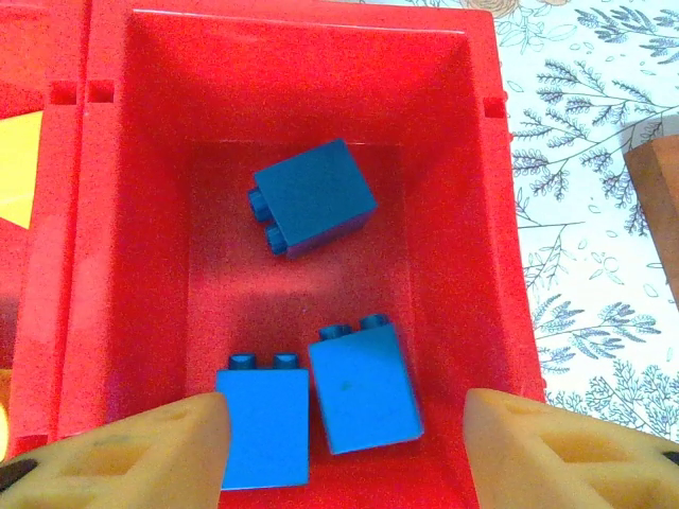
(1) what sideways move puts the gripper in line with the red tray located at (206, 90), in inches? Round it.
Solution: Left: 2in.
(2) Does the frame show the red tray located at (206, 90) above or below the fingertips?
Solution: Above.
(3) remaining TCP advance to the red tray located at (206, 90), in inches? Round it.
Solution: 4in.
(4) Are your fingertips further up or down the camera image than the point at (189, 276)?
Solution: Down.
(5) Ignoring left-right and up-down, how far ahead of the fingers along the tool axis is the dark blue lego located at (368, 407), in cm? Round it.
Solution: 4cm.
